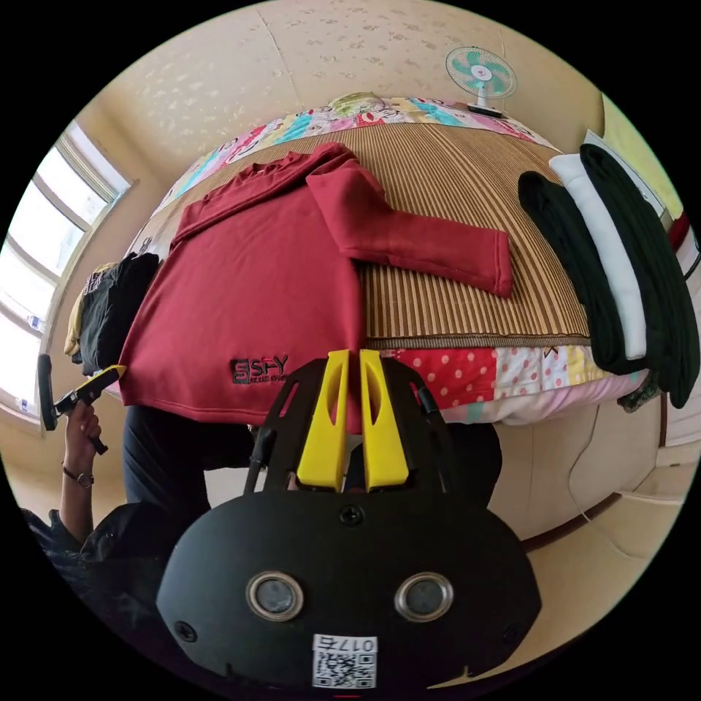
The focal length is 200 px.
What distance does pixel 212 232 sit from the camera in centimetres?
33.0

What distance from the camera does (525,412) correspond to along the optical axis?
186mm

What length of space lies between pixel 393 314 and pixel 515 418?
0.19 meters

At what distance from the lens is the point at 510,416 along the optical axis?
0.629 ft

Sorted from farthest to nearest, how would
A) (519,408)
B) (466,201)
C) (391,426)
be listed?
(466,201)
(519,408)
(391,426)

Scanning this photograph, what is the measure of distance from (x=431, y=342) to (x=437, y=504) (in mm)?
170

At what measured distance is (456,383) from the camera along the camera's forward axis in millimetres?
191

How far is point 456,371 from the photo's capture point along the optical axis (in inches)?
7.54

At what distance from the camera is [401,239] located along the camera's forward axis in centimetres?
21.3

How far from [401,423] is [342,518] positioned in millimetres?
42

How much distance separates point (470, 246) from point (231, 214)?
45.5 centimetres

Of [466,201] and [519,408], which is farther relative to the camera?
[466,201]

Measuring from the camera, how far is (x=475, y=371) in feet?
0.62

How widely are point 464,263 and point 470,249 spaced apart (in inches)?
1.06

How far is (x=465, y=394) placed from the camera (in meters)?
0.19

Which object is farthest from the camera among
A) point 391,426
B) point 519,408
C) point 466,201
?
point 466,201

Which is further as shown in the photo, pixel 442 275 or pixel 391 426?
pixel 442 275

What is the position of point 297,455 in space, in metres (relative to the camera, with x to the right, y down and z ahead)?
(-0.019, 0.034, 0.065)

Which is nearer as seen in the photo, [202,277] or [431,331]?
[431,331]

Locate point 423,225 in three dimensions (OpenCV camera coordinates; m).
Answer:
(0.090, -0.166, 0.220)

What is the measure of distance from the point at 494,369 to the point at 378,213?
23.6cm

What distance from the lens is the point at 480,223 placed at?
0.792 ft

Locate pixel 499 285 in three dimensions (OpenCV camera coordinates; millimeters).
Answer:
(168, -80, 189)
